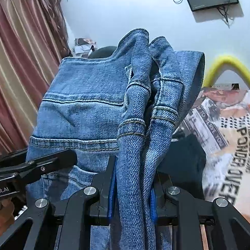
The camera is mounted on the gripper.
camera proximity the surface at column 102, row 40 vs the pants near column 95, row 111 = The pants near column 95, row 111.
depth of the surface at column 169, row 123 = 101 millimeters.
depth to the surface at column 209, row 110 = 558 millimeters.
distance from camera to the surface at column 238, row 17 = 751 millimeters.
